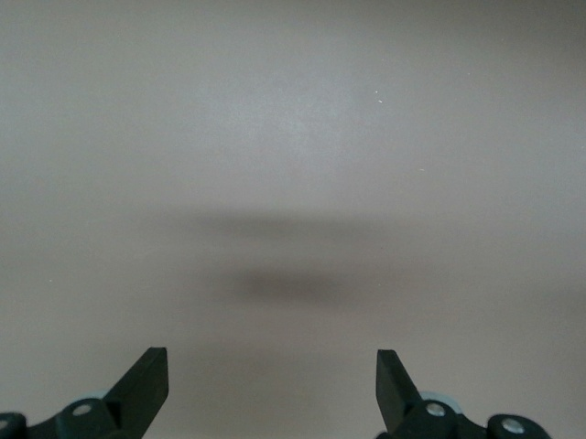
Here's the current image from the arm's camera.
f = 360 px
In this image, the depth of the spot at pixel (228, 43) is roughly 16.6 inches.
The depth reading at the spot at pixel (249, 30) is 16.5 inches.
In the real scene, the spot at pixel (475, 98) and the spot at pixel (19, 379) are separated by 27.9 inches, point to point.
